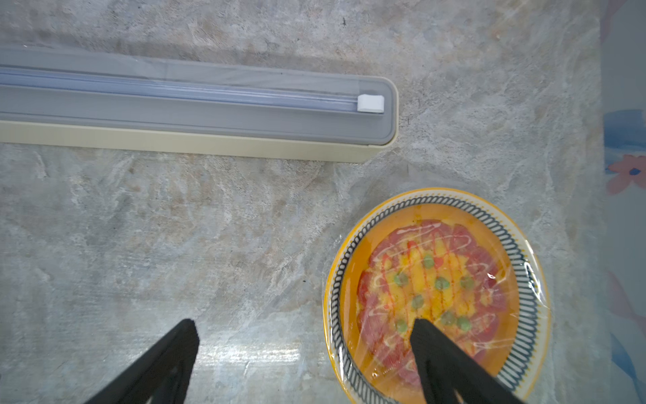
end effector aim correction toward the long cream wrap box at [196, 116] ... 9 centimeters to the left, 7 centimeters up
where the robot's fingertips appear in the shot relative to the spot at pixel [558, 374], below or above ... above
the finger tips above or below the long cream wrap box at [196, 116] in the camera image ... below
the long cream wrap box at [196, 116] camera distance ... 17 centimeters
